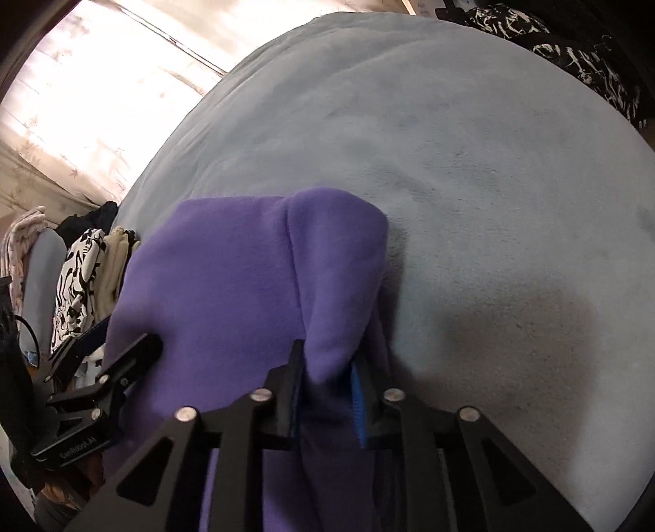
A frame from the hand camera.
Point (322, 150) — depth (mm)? 198 millimetres, roughly.
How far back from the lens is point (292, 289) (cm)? The depth is 11.6 centimetres.
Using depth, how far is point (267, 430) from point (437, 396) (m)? About 0.075 metres apart.
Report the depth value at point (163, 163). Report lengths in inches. 22.7 inches from the camera.
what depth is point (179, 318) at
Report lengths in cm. The depth is 12.1 centimetres.
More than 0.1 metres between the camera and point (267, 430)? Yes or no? No.
